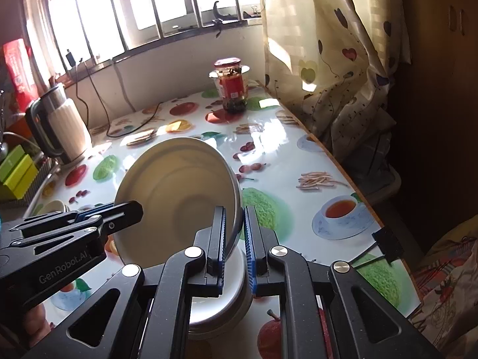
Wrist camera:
Question: How far should the jaws open to grab the red-lidded jar, in cm? Reply in plain English.
Answer: Edge to edge, the red-lidded jar spans 5.4cm.

Question: What distance is the red-lidded jar from the camera at, in cm? Reply in plain English.
Answer: The red-lidded jar lies at roughly 43.7cm from the camera.

